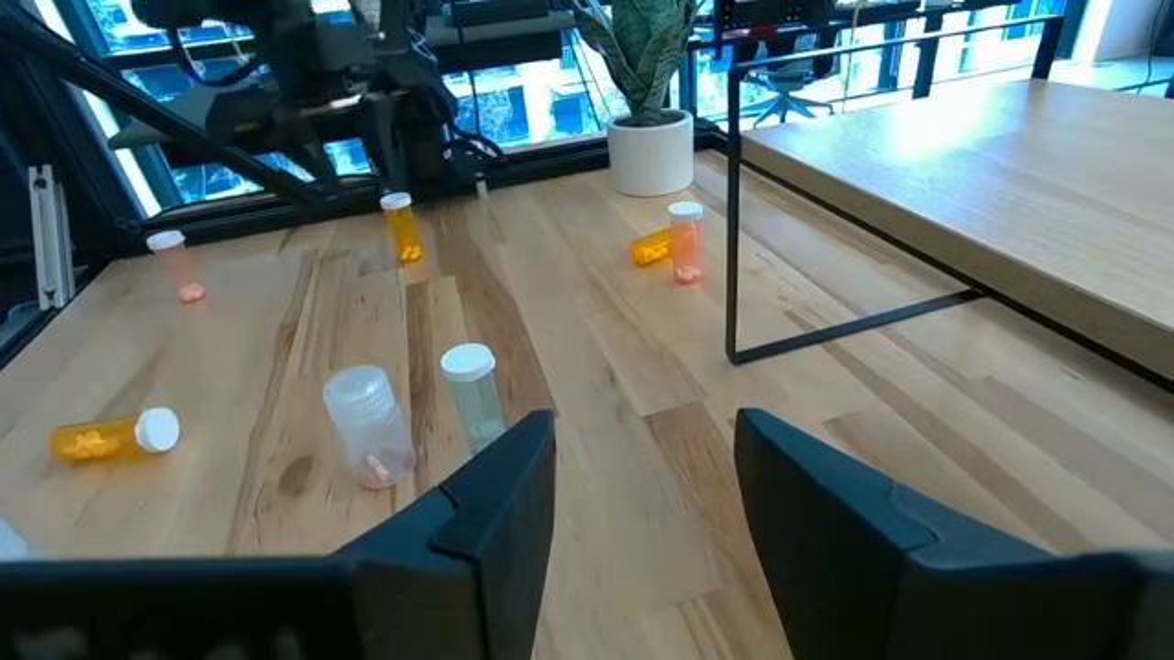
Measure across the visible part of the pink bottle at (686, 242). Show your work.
True span ≈ 6.6 cm
Opposite edges: (686, 202), (686, 283)
Apparent span = 283 - 202 = 81 px
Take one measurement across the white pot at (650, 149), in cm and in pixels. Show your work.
True span ≈ 9.1 cm
Opposite edges: (609, 159), (691, 152)
Apparent span = √((691 - 609)² + (159 - 152)²) = 82 px
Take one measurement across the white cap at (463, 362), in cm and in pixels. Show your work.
True span ≈ 2.6 cm
Opposite edges: (443, 368), (491, 356)
Apparent span = √((491 - 443)² + (368 - 356)²) = 49 px
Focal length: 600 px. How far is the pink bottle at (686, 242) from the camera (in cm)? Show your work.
Distance from the camera = focal length × true span / apparent span = 600 × 6.6 / 81 = 48.9 cm
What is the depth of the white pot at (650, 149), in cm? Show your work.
Distance from the camera = focal length × true span / apparent span = 600 × 9.1 / 82 = 66.6 cm
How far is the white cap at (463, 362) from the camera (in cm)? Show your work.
Distance from the camera = focal length × true span / apparent span = 600 × 2.6 / 49 = 31.8 cm
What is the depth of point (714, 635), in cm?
23.9
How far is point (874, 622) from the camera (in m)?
0.064
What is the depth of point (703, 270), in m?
0.502
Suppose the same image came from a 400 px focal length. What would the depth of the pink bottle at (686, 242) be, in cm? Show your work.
Distance from the camera = focal length × true span / apparent span = 400 × 6.6 / 81 = 32.6 cm
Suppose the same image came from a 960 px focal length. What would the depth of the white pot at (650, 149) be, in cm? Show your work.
Distance from the camera = focal length × true span / apparent span = 960 × 9.1 / 82 = 106.5 cm
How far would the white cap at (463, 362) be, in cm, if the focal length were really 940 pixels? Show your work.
Distance from the camera = focal length × true span / apparent span = 940 × 2.6 / 49 = 49.9 cm
